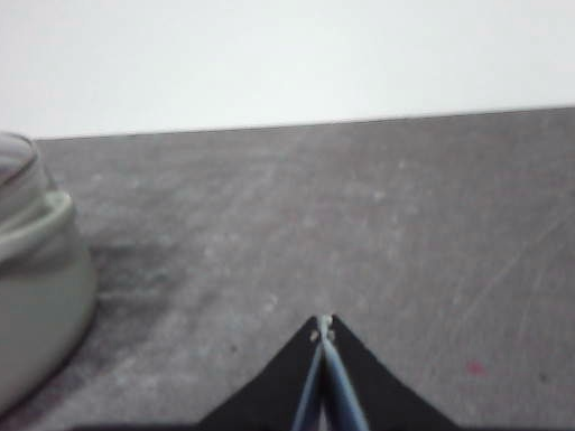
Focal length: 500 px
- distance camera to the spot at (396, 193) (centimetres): 53.0
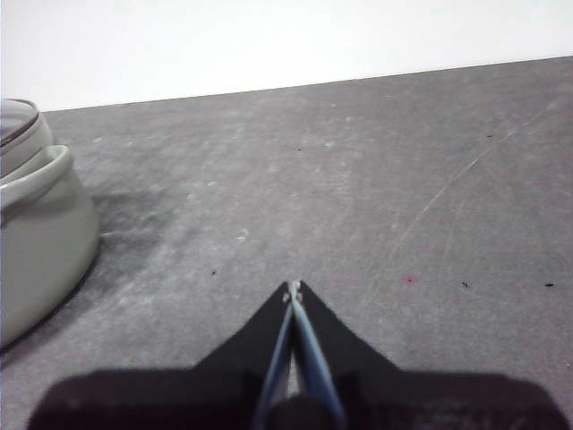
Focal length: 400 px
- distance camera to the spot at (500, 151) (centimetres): 42.8
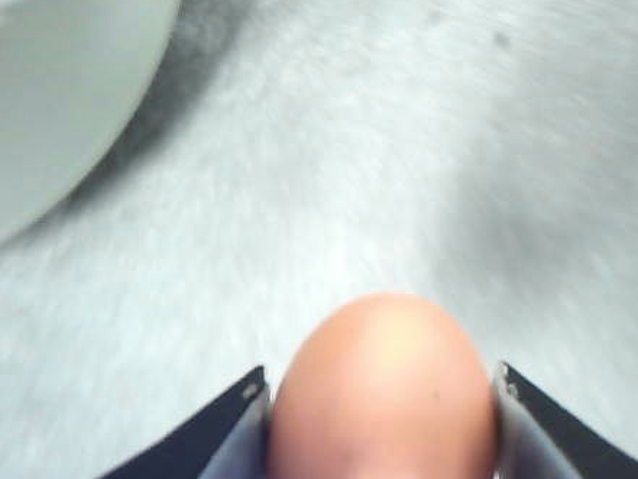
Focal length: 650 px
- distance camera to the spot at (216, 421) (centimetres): 12.3
